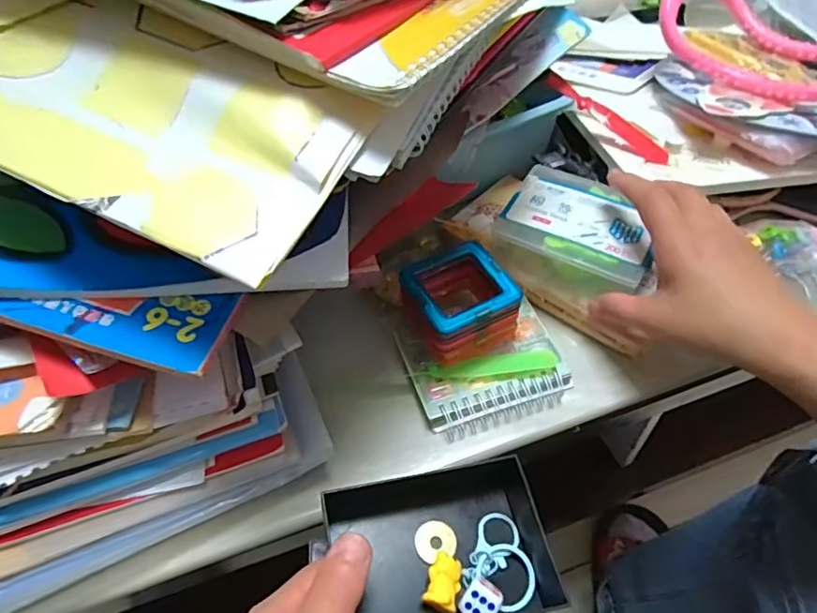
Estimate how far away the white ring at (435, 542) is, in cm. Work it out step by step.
Edge pixels: (431, 520), (431, 564)
Actual size parallel to the image plane ≈ 2.2 cm
Apparent size = 564 − 520 = 44 px
Focal length ≈ 550 px
Distance from the camera = focal length × actual size ÷ apparent size = 550 × 2.2 ÷ 44 = 27.5 cm
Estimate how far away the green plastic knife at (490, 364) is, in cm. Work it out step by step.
Edge pixels: (428, 375), (556, 355)
Actual size parallel to the image plane ≈ 9.2 cm
Apparent size = √((556 − 428)² + (375 − 355)²) = 130 px
Distance from the camera = focal length × actual size ÷ apparent size = 550 × 9.2 ÷ 130 = 38.9 cm
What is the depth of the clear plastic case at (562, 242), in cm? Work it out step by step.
Edge pixels: (492, 233), (648, 233)
Actual size parallel to the image plane ≈ 11.9 cm
Apparent size = 648 − 492 = 156 px
Distance from the camera = focal length × actual size ÷ apparent size = 550 × 11.9 ÷ 156 = 42.0 cm
